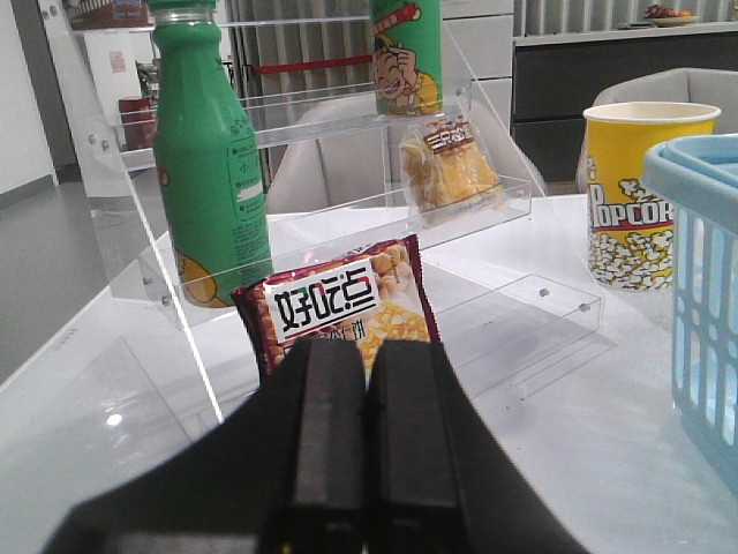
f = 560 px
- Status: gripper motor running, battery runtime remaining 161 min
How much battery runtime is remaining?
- 161 min
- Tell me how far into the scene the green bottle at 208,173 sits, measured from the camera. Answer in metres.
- 0.353 meters
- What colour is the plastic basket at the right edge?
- Light blue.
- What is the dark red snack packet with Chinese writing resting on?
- It is resting on the lowest tier of the clear stepped rack.
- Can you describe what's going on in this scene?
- A dark gripper reaches over a white table toward a clear tiered rack holding snack packets and green drink containers. A popcorn cup and a plastic basket are on the right. Pale chairs and cabinets are visible in the background.
